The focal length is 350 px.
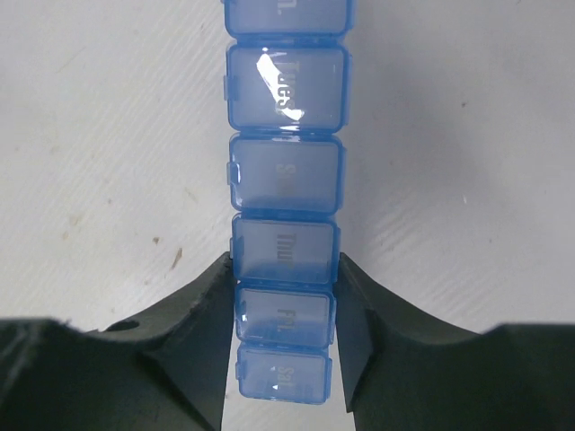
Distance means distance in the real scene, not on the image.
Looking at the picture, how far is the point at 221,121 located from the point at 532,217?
6.49 inches

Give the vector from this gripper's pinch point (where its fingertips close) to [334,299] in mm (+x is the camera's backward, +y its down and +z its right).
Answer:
(19, 13, 19)

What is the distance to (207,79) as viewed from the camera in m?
0.18

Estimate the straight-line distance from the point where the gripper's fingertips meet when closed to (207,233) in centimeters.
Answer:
6.8

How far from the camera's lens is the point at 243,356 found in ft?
0.46

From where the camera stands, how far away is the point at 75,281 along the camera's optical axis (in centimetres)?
22.1

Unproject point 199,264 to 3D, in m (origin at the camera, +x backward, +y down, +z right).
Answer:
(-0.205, 0.027, -0.052)

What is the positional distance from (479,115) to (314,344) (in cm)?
13.0

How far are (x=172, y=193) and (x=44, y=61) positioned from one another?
98 mm

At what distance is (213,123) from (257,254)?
0.288 ft

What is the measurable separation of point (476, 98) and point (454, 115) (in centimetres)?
1.2

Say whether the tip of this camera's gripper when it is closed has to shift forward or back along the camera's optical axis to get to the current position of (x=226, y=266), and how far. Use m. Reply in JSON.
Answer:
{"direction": "back", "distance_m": 0.026}

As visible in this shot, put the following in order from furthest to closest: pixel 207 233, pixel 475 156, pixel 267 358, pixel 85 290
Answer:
pixel 85 290 → pixel 207 233 → pixel 475 156 → pixel 267 358

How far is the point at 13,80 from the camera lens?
19.3 centimetres

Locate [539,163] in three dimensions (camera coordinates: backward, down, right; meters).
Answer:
(-0.166, -0.026, 0.120)

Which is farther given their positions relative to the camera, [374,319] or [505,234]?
[505,234]

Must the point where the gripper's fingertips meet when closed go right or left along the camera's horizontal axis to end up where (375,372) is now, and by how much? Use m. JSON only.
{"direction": "right", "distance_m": 0.020}

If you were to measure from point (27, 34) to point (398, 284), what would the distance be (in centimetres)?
24.1

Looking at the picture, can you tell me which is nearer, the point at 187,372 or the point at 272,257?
the point at 187,372

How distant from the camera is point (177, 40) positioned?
0.17 meters

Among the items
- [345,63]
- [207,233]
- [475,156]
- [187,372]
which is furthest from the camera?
[207,233]

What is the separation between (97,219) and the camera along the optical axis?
207 mm

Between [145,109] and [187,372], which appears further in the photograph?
[145,109]

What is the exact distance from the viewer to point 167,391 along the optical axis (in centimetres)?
6.3

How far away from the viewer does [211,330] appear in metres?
0.10

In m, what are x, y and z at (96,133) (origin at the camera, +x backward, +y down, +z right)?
(-0.194, -0.047, -0.107)

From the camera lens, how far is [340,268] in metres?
0.13
